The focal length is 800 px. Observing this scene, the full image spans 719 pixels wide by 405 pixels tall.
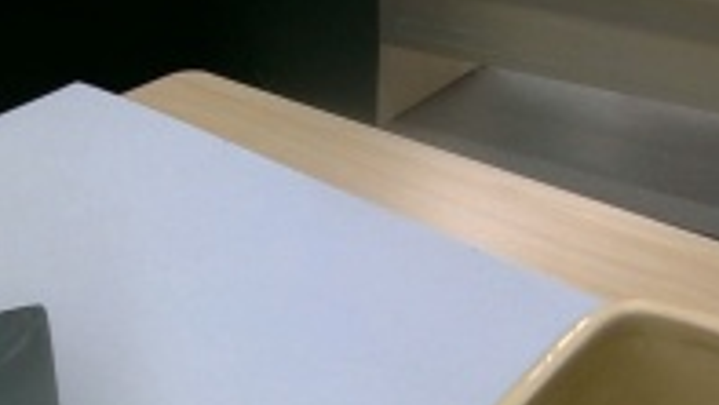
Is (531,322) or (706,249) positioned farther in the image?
(706,249)

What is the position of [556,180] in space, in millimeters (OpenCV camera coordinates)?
(414, -43, 1676)

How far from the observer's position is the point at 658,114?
1783mm

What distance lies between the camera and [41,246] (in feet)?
1.411

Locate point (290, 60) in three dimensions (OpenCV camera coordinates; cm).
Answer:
(-10.9, -22.1, 127.4)

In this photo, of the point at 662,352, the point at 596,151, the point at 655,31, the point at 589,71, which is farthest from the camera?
the point at 596,151

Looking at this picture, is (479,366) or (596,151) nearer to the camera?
(479,366)

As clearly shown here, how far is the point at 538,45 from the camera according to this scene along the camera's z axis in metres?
1.558

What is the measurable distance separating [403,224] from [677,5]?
1108 millimetres

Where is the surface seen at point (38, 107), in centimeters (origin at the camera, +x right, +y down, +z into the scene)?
(-24.0, -7.0, 60.1)

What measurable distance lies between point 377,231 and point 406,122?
161.6cm

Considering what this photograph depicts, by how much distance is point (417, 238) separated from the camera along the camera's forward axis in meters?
0.403

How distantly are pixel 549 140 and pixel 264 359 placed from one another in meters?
1.577

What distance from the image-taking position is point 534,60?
5.180ft

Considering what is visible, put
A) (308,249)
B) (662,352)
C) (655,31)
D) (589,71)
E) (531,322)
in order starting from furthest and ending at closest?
(589,71) > (655,31) > (308,249) > (531,322) > (662,352)

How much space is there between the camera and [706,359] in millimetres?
169

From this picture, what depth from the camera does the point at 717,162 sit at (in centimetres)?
160.8

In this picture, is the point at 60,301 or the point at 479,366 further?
the point at 60,301

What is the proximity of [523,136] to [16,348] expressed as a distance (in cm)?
184.0

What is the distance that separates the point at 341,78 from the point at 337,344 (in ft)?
3.581

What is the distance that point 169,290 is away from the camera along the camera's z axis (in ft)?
1.266

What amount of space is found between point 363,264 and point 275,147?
18.7 cm

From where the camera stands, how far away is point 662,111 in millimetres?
1779
